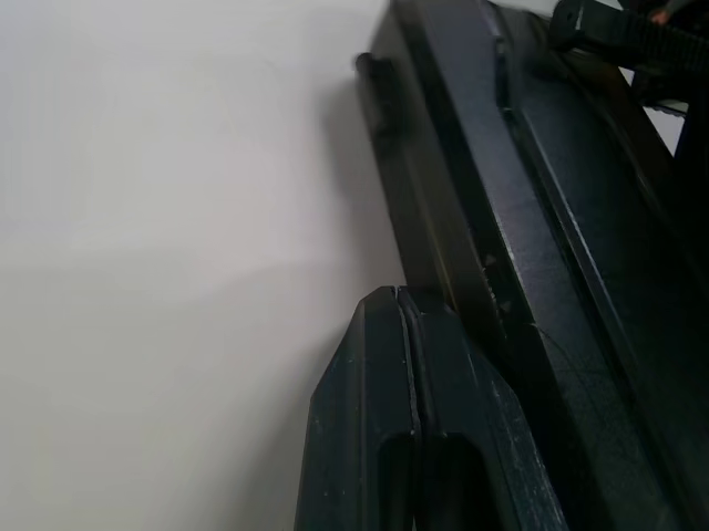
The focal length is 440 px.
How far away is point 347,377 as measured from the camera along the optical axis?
65mm

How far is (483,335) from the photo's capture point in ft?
0.253

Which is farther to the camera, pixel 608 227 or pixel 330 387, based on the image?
pixel 608 227

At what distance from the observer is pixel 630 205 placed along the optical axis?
3.78 inches

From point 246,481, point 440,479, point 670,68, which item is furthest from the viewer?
point 670,68

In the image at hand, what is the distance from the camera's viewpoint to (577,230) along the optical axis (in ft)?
0.286

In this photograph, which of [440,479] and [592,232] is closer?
[440,479]

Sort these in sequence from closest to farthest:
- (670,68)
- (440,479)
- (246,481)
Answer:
(440,479)
(246,481)
(670,68)

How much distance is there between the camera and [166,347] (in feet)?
0.281

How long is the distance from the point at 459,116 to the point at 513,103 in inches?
0.63

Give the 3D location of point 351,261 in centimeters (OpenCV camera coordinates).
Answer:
(-0.1, -0.1, 10.9)

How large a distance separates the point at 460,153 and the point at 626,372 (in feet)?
0.168

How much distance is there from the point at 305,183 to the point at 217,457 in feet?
0.221

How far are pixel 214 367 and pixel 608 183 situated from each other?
9.4 centimetres

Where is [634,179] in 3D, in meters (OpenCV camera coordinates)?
(0.065, -0.020, 0.100)

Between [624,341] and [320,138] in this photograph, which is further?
[320,138]

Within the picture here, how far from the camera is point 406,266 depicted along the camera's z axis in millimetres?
103

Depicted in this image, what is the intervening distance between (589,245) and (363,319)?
4.8 cm

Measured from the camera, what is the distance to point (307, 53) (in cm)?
13.2

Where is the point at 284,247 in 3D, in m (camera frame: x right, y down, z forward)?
(-0.017, -0.005, 0.103)

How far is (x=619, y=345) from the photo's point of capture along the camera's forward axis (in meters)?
0.075

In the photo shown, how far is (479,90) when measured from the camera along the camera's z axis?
10.0 centimetres
